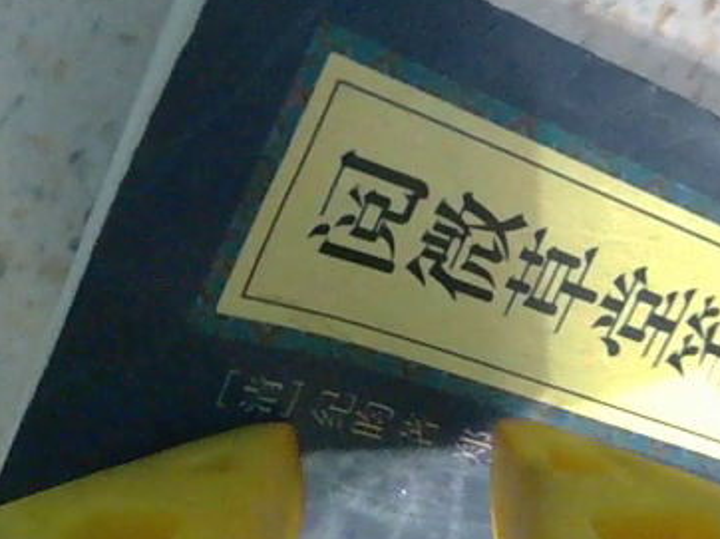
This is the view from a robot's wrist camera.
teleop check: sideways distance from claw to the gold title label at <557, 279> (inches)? right: 0.8
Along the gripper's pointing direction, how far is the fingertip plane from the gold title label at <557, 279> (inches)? 0.5
